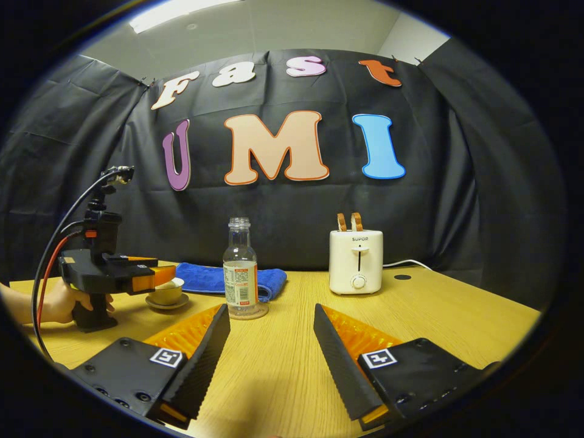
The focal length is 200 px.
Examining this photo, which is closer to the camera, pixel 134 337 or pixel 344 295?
pixel 134 337

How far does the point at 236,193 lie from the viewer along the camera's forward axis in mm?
677

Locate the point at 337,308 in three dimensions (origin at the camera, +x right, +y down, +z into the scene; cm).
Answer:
(10.0, 21.4, 36.7)

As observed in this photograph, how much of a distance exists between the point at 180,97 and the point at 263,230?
3.052 ft

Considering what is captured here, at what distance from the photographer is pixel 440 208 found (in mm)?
590

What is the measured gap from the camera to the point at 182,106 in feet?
2.344

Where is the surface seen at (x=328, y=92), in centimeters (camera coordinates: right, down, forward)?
(16.4, -60.1, 64.8)

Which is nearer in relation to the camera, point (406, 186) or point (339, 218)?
point (339, 218)

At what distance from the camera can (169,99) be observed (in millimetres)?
735

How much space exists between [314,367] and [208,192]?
0.704m

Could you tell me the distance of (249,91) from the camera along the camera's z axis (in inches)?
26.93

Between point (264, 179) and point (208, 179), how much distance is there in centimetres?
23.0

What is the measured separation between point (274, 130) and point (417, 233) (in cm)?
68.2

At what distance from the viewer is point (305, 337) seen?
0.254m

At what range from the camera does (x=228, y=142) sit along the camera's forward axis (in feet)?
2.221

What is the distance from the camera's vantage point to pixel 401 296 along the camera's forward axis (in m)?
0.385

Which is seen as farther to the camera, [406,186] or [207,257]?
[207,257]

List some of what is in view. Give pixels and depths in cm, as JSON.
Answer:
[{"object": "white toaster", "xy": [355, 261], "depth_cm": 42.0}]
